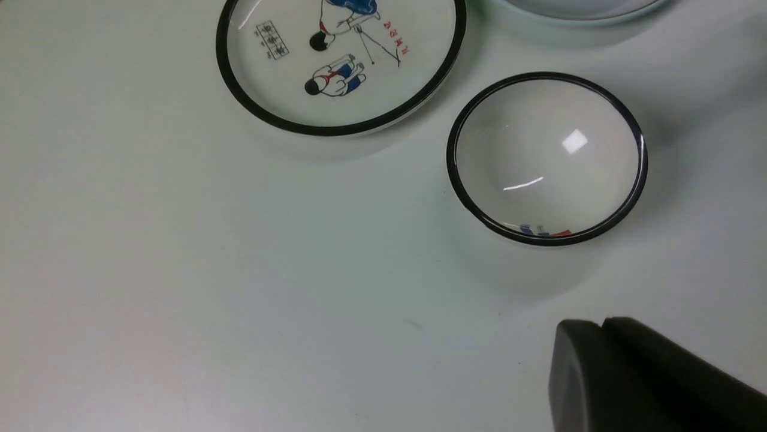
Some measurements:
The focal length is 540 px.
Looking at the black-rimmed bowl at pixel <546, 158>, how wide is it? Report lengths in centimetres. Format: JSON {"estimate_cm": 11.6}
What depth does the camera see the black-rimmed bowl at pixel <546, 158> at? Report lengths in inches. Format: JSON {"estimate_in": 14.3}
